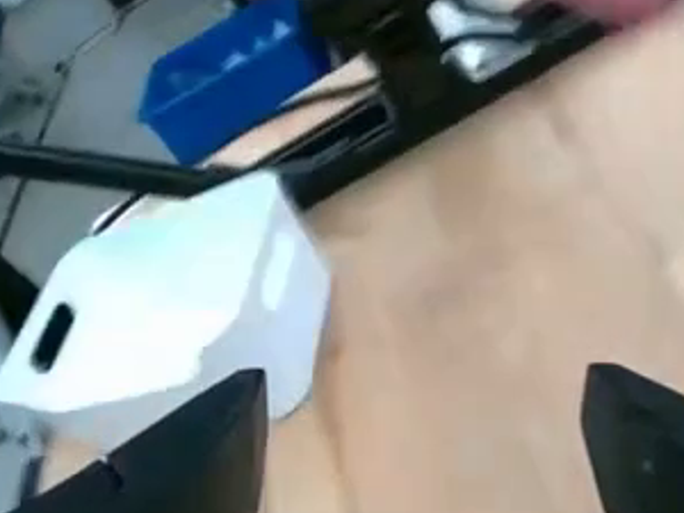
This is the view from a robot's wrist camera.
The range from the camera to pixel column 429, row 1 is 509 millimeters.
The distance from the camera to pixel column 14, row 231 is 3334 millimeters.
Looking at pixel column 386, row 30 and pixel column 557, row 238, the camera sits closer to pixel column 557, row 238.
